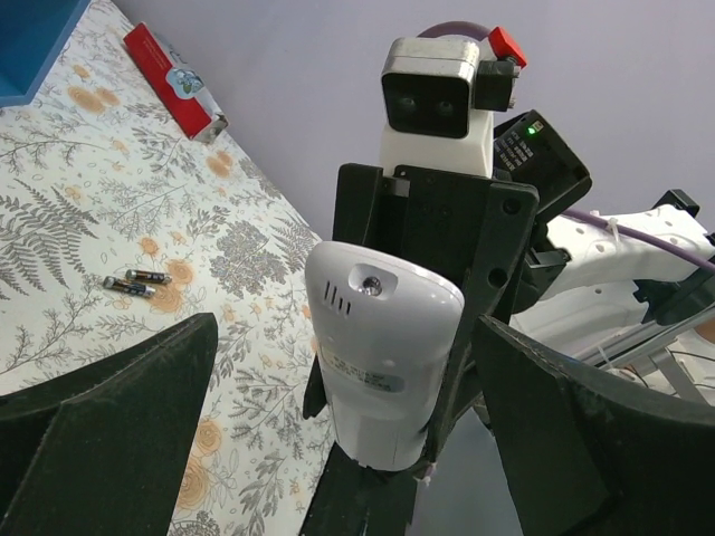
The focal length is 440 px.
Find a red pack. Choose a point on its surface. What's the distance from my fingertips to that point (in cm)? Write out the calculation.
Where the fingertips would meet: at (344, 325), depth ~ 14.9 cm
Red pack: at (180, 88), depth ~ 62.2 cm
Forward = object depth - fingertip depth = 62.2 - 14.9 = 47.3 cm
Right of the fingertips ~ -23.9 cm
Down from the fingertips ~ -28.0 cm
Total distance = sqrt(forward**2 + right**2 + down**2) = sqrt(47.3**2 + (-23.9)**2 + (-28.0)**2) = 59.9 cm
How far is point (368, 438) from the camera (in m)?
0.17
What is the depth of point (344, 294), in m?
0.11
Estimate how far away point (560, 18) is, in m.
0.61
